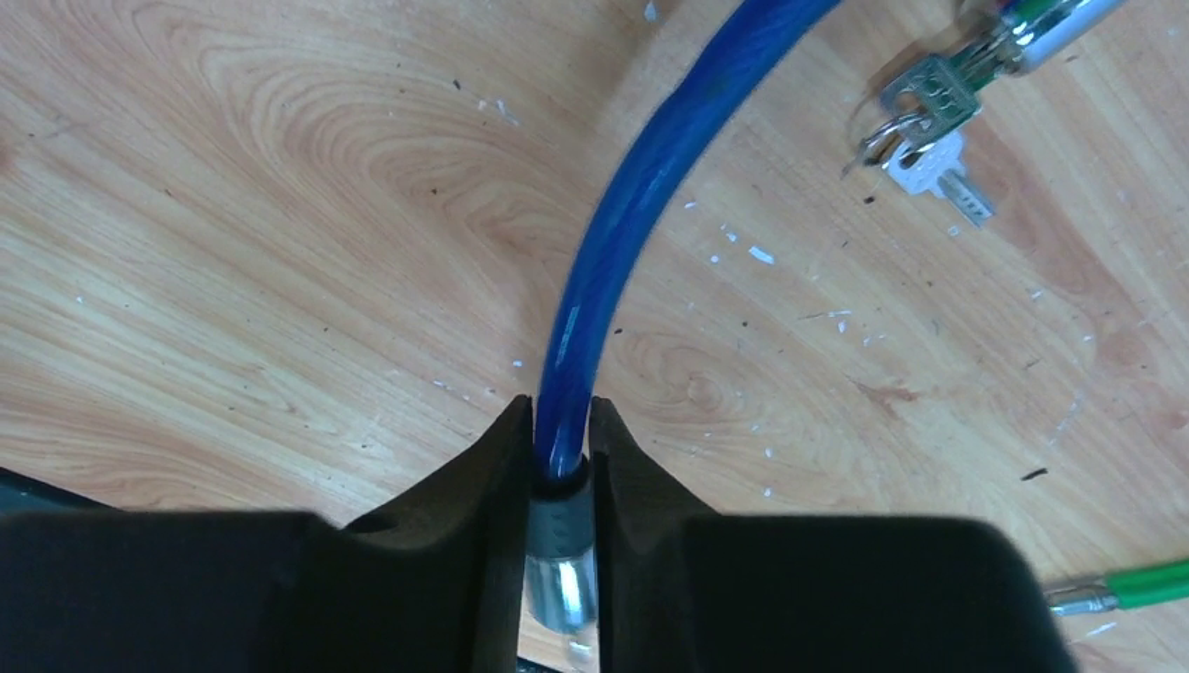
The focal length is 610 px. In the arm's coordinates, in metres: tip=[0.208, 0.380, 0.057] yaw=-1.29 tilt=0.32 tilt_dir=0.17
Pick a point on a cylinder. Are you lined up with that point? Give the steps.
Cylinder: at (1034, 34)
Spot straight below the gripper: (565, 411)
Gap right in the image ≈ 0.100 m
Gap up in the image ≈ 0.084 m
Image right, in the arm's axes = (cos(yaw), sin(yaw)) = (cos(-1.29), sin(-1.29)) = (0.277, -0.961)
Image up, in the arm's axes = (-sin(yaw), cos(yaw)) = (0.961, 0.277)
Move = gap right × image right + gap up × image up = 0.100 × (0.277, -0.961) + 0.084 × (0.961, 0.277) = (0.108, -0.073) m
New position = tip + move = (0.208, 0.380) + (0.108, -0.073) = (0.316, 0.307) m
Distance to move = √(0.108² + (-0.073)²) = 0.130 m
Lined up (within 0.02 m)? 0.130 ≥ 0.02, so no
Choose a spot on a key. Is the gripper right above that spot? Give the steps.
Key: at (927, 171)
Spot straight below the gripper: (565, 411)
Gap right in the image ≈ 0.095 m
Gap up in the image ≈ 0.049 m
Image right, in the arm's axes = (cos(yaw), sin(yaw)) = (cos(-1.29), sin(-1.29)) = (0.277, -0.961)
Image up, in the arm's axes = (-sin(yaw), cos(yaw)) = (0.961, 0.277)
Move = gap right × image right + gap up × image up = 0.095 × (0.277, -0.961) + 0.049 × (0.961, 0.277) = (0.073, -0.078) m
New position = tip + move = (0.208, 0.380) + (0.073, -0.078) = (0.281, 0.302) m
Distance to move = √(0.073² + (-0.078)²) = 0.107 m
Lined up (within 0.02 m)? 0.107 ≥ 0.02, so no
